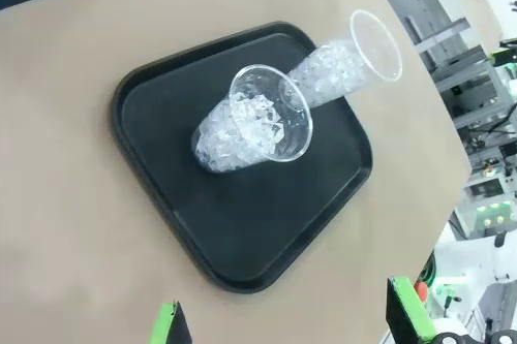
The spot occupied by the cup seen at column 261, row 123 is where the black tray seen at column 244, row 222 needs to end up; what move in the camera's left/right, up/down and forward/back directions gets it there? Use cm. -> right by 2.2, up by 9.9, back by 6.1
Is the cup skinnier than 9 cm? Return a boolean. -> False
